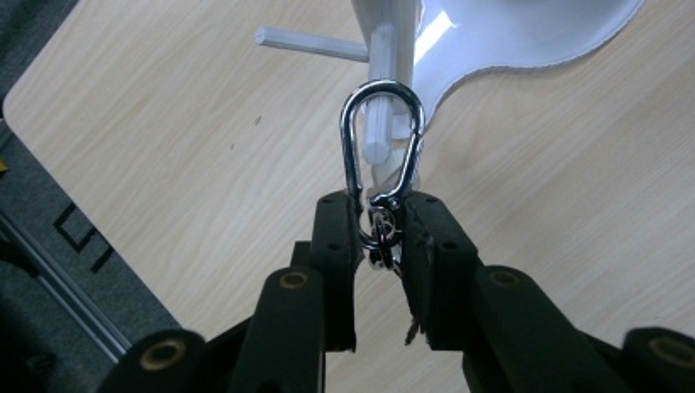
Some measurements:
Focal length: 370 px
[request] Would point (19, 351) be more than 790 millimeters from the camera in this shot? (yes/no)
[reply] Yes.
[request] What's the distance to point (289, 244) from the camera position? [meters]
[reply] ~0.325 meters.
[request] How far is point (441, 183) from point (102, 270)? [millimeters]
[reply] ~1144 millimeters.
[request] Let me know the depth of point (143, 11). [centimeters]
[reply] ~33.5 centimeters.
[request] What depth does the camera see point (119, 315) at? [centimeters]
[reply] ~108.4 centimeters.
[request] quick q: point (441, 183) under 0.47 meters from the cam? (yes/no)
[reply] Yes.
